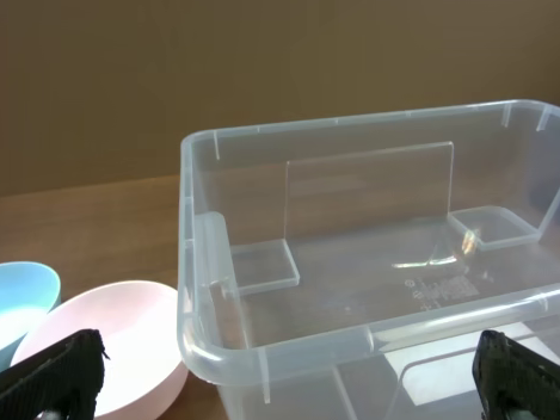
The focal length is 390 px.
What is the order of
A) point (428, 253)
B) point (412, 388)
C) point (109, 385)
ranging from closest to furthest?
point (412, 388) → point (109, 385) → point (428, 253)

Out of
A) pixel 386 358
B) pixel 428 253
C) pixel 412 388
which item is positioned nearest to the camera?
pixel 386 358

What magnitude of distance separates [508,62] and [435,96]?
0.13 meters

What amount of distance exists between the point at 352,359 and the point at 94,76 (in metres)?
0.52

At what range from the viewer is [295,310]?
34.8 centimetres

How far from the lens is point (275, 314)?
34.7 centimetres

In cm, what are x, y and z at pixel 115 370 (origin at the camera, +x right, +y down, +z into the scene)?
(-12.5, 12.2, 29.7)

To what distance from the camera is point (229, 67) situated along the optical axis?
21.64 inches

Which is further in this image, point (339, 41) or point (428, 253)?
point (339, 41)

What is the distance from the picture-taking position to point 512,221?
17.59 inches

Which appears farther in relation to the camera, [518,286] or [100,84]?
[100,84]

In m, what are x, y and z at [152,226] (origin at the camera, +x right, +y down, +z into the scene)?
(-0.158, 0.020, 0.486)

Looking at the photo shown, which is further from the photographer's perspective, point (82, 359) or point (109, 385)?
point (109, 385)

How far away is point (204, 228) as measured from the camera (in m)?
0.27

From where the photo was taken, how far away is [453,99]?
640 mm

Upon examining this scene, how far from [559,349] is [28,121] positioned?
2.067 ft

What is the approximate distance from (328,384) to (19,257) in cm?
41.7

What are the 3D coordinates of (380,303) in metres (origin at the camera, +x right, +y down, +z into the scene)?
(0.091, 0.085, 0.348)

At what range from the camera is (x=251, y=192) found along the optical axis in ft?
1.31

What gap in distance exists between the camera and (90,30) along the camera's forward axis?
0.49m

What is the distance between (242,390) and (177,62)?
18.90 inches

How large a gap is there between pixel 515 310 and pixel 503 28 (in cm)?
60.0

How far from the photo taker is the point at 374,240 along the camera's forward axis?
43.2 cm
